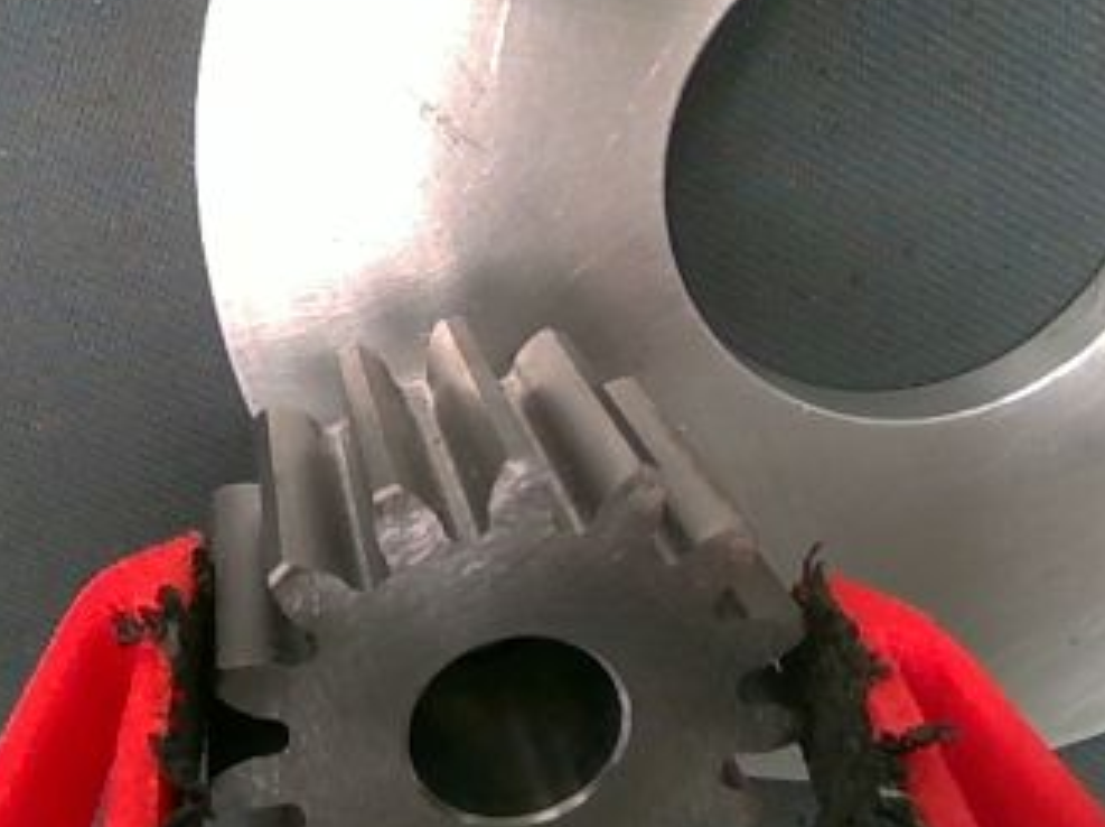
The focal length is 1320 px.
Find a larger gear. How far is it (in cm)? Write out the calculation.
Pixel: (498, 606)
Edge pixels: (219, 649), (796, 632)
Size in pixels = √((796 − 219)² + (649 − 632)²) = 577 px
Actual size ≈ 3.8 cm
Distance = focal length × actual size ÷ size in pixels = 1320 × 3.8 ÷ 577 = 8.7 cm
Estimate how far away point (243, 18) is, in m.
0.120
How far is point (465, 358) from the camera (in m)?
0.100
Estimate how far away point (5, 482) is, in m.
0.140
